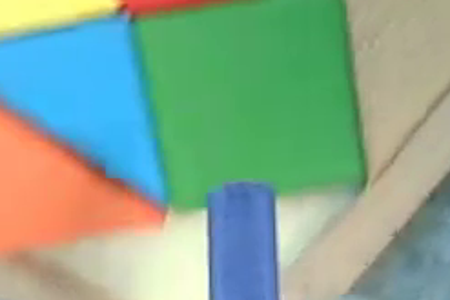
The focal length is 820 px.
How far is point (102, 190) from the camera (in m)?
0.15
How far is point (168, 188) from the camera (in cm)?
14.8
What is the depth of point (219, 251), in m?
0.11
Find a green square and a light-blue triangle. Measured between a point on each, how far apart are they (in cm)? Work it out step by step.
Green square: at (248, 77), depth ≈ 13.9 cm
Light-blue triangle: at (71, 80), depth ≈ 14.1 cm
Difference in the image plane ≈ 3.0 cm
Depth difference = 14.1 - 13.9 = 0.2 cm
Distance = √(difference in the image plane² + depth difference²) = √(3.0² + 0.2²) = 3.0 cm
